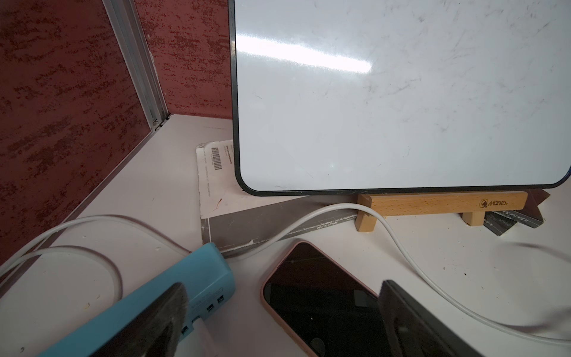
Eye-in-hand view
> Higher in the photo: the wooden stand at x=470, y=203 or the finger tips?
The wooden stand at x=470, y=203 is higher in the photo.
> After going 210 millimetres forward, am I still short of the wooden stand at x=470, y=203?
no
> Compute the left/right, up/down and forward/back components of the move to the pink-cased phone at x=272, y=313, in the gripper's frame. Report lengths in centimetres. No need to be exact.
Go 1 centimetre left, 9 centimetres down and 4 centimetres forward.
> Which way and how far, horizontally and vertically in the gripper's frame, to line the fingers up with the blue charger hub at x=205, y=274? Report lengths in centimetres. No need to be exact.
Go 6 centimetres left and 4 centimetres down.
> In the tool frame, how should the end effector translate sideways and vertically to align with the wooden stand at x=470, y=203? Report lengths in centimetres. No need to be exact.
The sideways and vertical offset from the gripper's axis to the wooden stand at x=470, y=203 is 21 centimetres right and 4 centimetres down.
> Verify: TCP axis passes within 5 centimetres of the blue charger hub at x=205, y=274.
no
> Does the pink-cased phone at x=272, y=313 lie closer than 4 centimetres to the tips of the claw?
no
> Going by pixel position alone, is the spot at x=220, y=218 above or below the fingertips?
The spot at x=220, y=218 appears above the fingertips in the image.
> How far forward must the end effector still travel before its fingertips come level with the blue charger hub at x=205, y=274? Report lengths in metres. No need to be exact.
I'd say 0.04 metres.
